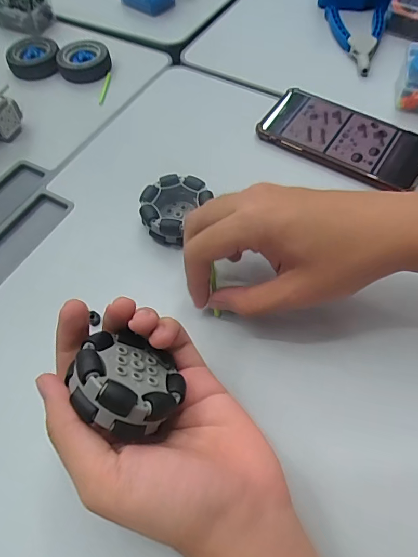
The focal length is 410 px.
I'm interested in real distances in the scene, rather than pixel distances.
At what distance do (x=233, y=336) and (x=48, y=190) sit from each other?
0.223 m

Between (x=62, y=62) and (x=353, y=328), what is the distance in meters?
0.425

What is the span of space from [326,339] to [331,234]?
0.093 meters

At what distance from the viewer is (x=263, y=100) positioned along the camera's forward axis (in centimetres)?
44.0

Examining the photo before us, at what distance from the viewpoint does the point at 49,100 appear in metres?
0.455

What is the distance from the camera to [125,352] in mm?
226

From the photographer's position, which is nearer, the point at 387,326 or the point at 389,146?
the point at 387,326

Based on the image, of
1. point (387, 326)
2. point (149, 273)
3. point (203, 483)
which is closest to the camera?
point (203, 483)

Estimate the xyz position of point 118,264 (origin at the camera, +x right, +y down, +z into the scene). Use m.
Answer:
(-0.077, -0.012, 0.348)

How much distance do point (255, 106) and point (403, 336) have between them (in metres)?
0.279

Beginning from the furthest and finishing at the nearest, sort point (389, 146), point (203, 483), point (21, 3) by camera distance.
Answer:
point (21, 3) → point (389, 146) → point (203, 483)

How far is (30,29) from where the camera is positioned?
0.524 meters

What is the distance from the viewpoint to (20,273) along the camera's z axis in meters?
0.353

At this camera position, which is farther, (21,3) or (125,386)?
(21,3)

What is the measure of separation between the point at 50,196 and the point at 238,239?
21.4cm

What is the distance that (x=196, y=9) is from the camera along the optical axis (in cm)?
57.3

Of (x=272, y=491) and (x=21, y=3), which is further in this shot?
(x=21, y=3)

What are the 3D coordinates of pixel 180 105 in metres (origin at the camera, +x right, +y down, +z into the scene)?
(-0.030, -0.181, 0.428)

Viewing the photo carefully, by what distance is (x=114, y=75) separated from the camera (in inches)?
19.06

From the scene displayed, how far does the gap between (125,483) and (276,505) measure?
0.075 m

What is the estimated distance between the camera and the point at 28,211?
377 millimetres

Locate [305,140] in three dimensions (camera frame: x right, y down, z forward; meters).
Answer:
(0.093, -0.133, 0.394)

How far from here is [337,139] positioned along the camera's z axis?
39.6cm
